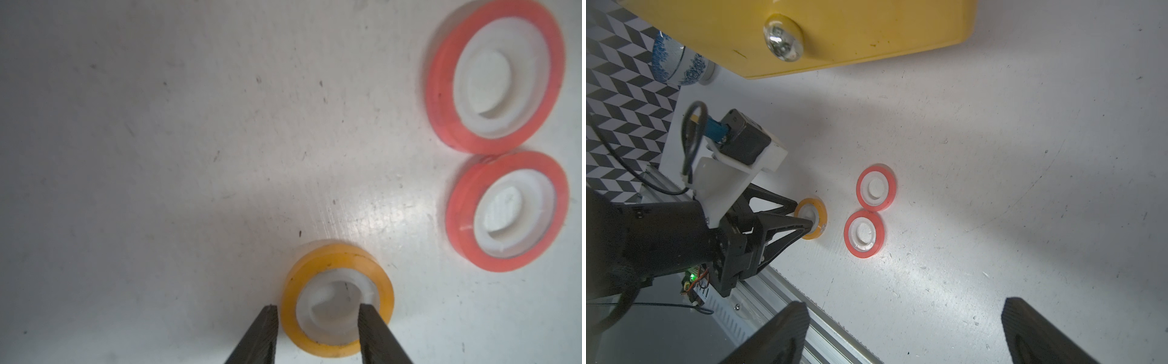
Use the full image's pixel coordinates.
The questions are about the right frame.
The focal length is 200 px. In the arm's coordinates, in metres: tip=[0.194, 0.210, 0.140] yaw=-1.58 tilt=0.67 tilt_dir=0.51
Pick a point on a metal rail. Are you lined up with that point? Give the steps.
Metal rail: at (775, 293)
Where the gripper would land if lowered straight down: (939, 254)
Offset right in the image ≈ -0.237 m
Offset up in the image ≈ -0.071 m
Image right, in the arm's axes = (cos(yaw), sin(yaw)) = (cos(-1.58), sin(-1.58)) = (-0.009, -1.000)
Image up, in the arm's axes = (-sin(yaw), cos(yaw)) = (1.000, -0.009)
Move = offset right × image right + offset up × image up = -0.237 × (-0.009, -1.000) + (-0.071) × (1.000, -0.009) = (-0.069, 0.238) m
Goal = tip + move = (0.194, 0.210) + (-0.069, 0.238) = (0.125, 0.448) m
Distance to move = √((-0.069)² + 0.238²) = 0.248 m
Lined up (within 0.02 m)? 0.248 ≥ 0.02, so no
